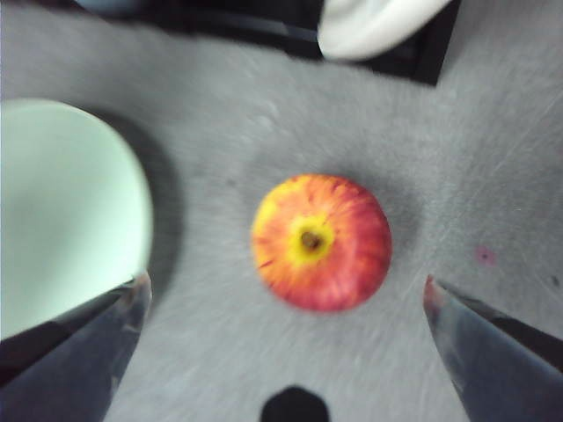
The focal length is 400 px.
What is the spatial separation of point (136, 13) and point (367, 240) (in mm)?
252

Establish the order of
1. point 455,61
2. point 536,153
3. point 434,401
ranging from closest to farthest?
1. point 434,401
2. point 536,153
3. point 455,61

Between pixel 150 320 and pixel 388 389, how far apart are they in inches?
5.77

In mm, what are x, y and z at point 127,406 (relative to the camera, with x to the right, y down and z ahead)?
(-96, 117, 237)

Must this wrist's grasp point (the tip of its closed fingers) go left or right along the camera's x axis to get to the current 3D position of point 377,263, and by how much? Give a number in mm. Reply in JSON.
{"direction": "right", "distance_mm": 40}

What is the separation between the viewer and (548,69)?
244mm

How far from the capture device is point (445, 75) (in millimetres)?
256

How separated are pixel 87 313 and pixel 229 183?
169mm

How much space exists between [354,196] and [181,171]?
13.9 centimetres

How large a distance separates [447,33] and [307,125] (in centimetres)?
9.6

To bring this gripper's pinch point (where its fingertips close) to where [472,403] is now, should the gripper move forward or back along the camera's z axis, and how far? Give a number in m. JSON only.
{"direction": "back", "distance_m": 0.027}

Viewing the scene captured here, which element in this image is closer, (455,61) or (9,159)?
(455,61)

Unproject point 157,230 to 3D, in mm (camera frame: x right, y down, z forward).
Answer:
(-88, 14, 264)

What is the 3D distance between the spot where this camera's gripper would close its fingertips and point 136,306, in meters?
0.048

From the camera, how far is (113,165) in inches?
10.82

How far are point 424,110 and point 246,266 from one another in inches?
5.89

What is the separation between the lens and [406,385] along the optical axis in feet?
0.706

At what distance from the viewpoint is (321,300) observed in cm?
17.9

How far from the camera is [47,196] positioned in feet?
0.933

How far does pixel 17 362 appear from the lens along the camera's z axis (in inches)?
3.02

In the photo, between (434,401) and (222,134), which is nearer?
(434,401)

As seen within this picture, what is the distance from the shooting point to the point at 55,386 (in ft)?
0.279

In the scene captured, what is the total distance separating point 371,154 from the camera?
0.251m

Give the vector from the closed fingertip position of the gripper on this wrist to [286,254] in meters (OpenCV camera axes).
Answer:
(-0.001, -0.005, 0.049)

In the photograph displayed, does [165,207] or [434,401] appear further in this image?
[165,207]

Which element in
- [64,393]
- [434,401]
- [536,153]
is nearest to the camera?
[64,393]

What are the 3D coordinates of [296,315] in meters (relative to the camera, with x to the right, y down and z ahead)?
(0.004, 0.063, 0.235)
